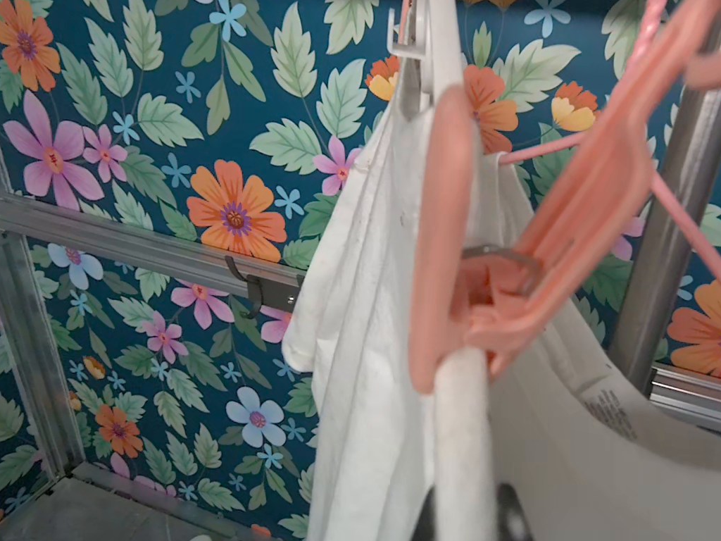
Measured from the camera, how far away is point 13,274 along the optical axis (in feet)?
2.379

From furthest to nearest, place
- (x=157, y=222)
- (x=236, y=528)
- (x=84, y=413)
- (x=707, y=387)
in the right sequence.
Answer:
(x=84, y=413) > (x=236, y=528) > (x=157, y=222) > (x=707, y=387)

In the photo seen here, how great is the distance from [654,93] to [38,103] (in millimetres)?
669

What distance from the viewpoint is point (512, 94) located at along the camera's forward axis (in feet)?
1.161

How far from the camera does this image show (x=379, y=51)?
1.276 feet

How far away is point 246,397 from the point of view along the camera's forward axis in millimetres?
648

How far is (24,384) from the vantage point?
79.4 centimetres

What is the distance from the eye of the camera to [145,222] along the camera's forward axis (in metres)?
0.597

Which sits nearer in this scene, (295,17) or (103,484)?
(295,17)

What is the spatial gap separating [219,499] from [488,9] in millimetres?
708

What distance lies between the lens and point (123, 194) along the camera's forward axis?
594 mm

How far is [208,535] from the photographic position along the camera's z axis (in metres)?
0.685

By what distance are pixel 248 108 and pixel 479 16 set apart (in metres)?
0.234

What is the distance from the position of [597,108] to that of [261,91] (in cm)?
29.9

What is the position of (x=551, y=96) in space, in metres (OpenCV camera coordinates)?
(0.150, -0.127, 0.340)

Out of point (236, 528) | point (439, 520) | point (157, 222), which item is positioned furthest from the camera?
point (236, 528)

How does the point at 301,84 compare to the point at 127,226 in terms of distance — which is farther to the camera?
the point at 127,226

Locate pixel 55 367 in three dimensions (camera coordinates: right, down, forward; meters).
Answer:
(-0.424, 0.127, 0.801)

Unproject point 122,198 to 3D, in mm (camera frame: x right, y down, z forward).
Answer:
(-258, -79, 598)

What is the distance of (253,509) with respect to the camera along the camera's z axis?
28.92 inches

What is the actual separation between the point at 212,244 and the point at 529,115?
369 mm

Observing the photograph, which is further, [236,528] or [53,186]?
[236,528]

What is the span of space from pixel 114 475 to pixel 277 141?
2.013 feet
